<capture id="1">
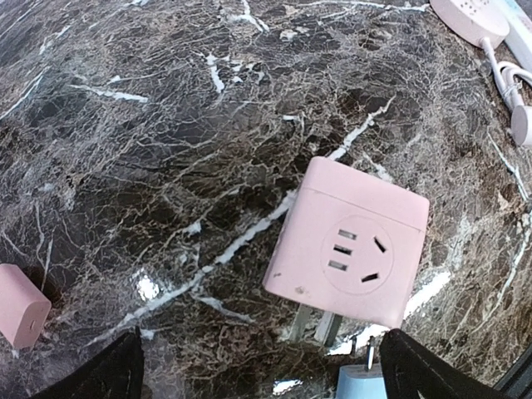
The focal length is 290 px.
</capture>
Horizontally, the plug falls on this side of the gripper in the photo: right
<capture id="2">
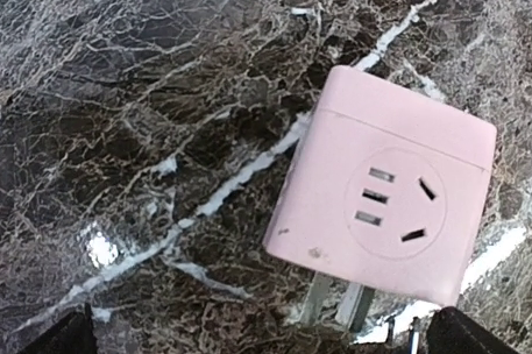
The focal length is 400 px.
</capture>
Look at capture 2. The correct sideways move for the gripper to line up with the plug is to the right.
